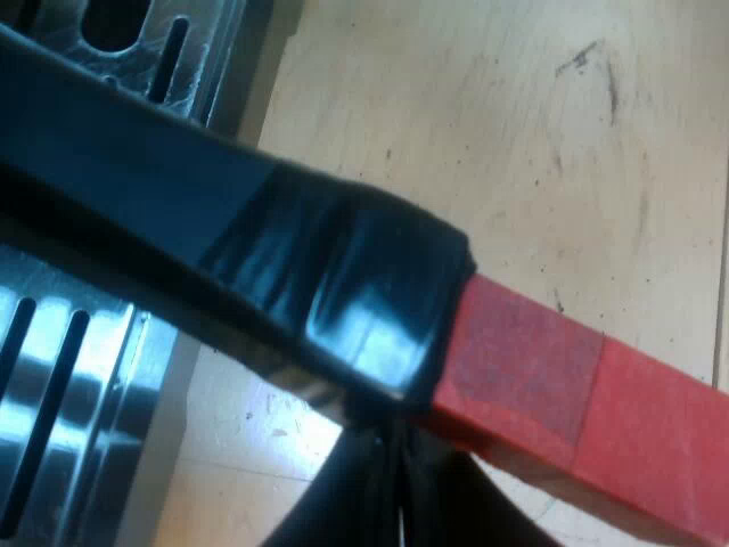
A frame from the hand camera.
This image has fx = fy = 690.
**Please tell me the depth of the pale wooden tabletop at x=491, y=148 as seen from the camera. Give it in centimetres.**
33

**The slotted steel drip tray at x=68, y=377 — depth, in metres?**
0.20

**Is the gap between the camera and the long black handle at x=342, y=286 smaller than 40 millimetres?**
no

